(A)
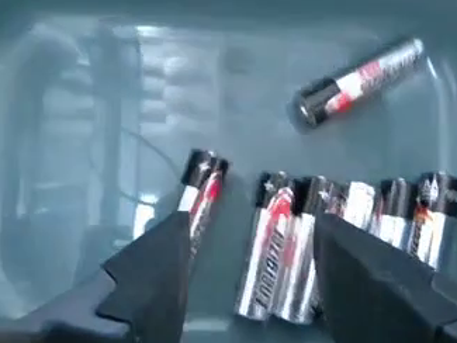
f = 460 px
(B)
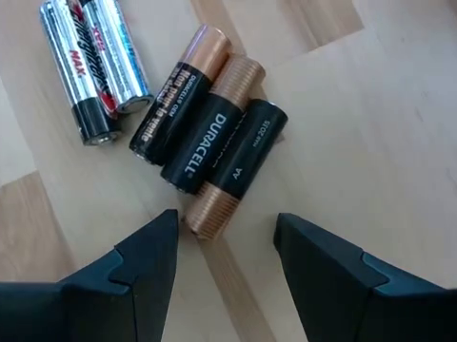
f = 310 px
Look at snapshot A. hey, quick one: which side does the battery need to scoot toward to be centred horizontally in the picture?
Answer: left
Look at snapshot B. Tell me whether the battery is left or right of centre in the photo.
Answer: left
